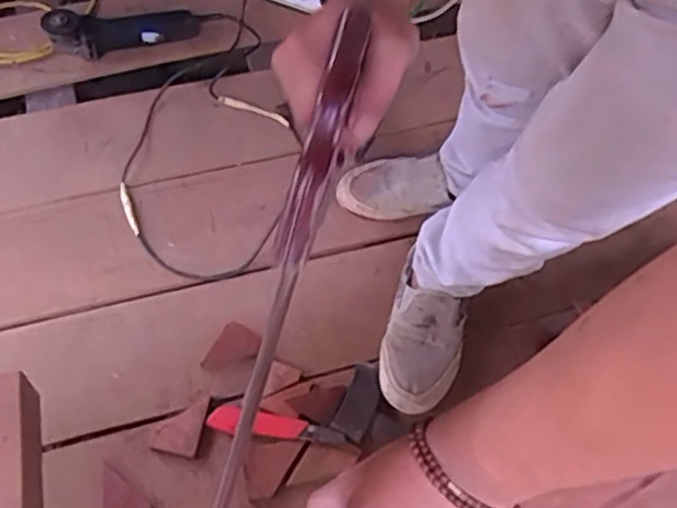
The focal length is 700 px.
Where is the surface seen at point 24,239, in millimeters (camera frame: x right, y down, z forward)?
(-498, -23, 1049)

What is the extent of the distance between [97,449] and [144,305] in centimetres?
21.8

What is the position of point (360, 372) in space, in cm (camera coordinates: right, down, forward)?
(2.7, 17.0, 104.3)

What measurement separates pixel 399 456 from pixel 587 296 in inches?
31.08

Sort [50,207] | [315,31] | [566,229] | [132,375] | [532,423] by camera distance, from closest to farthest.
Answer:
[532,423] → [315,31] → [566,229] → [132,375] → [50,207]

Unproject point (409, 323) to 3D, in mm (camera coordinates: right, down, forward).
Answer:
(98, 97, 1030)

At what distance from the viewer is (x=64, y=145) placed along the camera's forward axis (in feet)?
3.727

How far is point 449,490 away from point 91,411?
0.678 m

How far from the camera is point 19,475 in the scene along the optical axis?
1.611ft

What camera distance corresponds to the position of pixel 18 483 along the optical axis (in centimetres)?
48.8

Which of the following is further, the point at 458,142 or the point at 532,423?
the point at 458,142

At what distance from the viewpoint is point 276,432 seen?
97.3 cm

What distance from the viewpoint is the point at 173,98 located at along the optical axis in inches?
47.30

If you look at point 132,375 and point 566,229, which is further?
point 132,375

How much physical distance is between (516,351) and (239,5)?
2.598ft

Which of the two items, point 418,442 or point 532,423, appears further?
point 418,442

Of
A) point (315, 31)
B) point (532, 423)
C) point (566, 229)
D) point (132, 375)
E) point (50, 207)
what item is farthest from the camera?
point (50, 207)

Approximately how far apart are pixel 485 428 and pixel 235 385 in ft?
2.192

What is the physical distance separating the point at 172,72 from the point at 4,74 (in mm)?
308

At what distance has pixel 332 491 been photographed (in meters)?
0.451

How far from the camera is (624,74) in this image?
576 millimetres

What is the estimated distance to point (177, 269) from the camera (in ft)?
3.507

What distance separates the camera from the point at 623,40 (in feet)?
1.900
